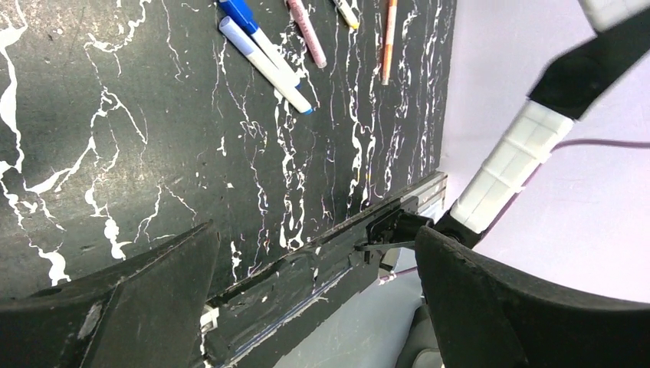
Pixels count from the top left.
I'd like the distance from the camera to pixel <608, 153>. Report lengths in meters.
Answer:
0.61 meters
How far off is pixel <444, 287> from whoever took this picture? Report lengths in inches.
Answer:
4 inches
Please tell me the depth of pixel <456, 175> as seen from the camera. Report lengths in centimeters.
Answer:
80 centimeters
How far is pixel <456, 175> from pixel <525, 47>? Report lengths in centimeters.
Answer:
30 centimeters
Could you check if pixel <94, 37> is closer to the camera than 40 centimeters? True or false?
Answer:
True
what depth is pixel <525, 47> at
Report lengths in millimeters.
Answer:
647 millimeters
